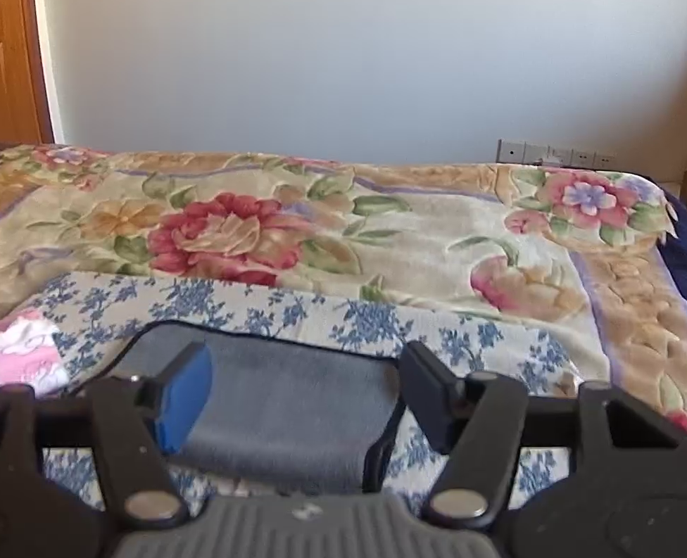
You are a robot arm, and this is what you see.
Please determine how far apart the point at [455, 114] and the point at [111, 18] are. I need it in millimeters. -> It's about 1290 millimeters.
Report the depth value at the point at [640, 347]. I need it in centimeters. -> It's roughly 57 centimeters from the lens.
